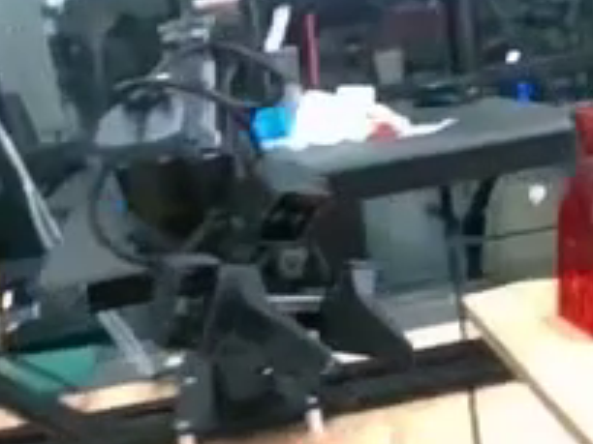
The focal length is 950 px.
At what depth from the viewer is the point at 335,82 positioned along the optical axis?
160.2cm

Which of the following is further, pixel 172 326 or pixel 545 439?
pixel 545 439

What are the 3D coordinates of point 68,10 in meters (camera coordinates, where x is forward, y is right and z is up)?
(3.822, -0.876, 0.810)

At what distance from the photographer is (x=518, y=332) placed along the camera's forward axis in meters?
0.47

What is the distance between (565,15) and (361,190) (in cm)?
292.2

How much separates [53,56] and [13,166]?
46.4 centimetres

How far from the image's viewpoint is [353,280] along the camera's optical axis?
61.8 centimetres

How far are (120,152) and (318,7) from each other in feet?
3.38

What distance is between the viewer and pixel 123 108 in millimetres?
627

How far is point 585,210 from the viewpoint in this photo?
0.46m

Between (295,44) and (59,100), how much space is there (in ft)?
7.90

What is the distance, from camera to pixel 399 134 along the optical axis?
4.529 feet

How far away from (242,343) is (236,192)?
4.10 inches

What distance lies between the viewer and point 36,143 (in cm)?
388.8

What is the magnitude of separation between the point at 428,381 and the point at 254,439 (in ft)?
0.52

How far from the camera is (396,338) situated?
0.59 m

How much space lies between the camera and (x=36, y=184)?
12.645ft

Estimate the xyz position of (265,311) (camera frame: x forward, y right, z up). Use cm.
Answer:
(54.2, -1.7, -5.2)

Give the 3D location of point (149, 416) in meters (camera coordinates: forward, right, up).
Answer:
(0.806, -0.125, -0.168)
